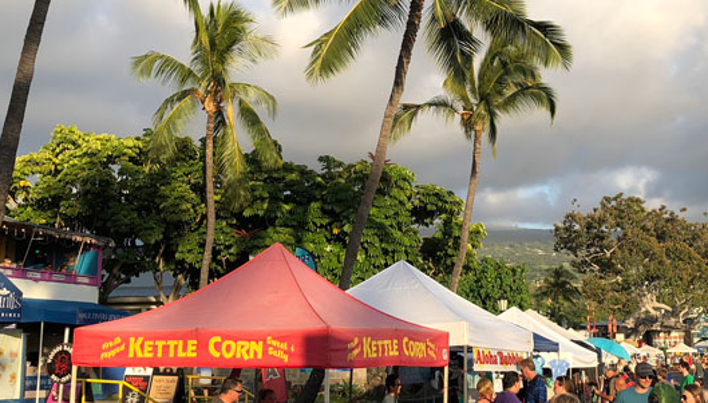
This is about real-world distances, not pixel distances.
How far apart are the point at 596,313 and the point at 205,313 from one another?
5977 cm

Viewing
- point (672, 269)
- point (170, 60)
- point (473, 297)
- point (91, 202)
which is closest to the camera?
point (170, 60)

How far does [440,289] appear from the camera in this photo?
16315 millimetres

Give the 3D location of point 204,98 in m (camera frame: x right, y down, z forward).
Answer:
(-5.15, -3.57, 32.02)

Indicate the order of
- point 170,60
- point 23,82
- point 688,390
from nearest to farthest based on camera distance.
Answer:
point 688,390
point 23,82
point 170,60

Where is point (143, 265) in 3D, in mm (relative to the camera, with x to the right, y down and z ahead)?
(-8575, 2604, 38605)

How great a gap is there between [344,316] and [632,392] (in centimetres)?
485

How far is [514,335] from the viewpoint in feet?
52.5

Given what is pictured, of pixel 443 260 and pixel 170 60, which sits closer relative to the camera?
pixel 170 60

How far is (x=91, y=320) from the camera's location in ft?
91.2

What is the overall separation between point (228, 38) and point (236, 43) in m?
0.40

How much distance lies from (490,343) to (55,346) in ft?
65.4

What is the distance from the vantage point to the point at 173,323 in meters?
9.90

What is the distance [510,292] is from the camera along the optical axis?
51.4 metres

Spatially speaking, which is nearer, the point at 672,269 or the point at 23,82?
the point at 23,82

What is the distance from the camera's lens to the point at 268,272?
414 inches

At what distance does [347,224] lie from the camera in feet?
124

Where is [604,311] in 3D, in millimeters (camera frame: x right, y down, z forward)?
(16950, 7432, 61739)

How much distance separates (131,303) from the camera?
42.3 meters

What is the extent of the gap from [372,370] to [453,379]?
6.49 meters

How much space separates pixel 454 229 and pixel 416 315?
27.8 m

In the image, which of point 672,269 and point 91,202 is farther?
point 672,269

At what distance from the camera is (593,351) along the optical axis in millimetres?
23910
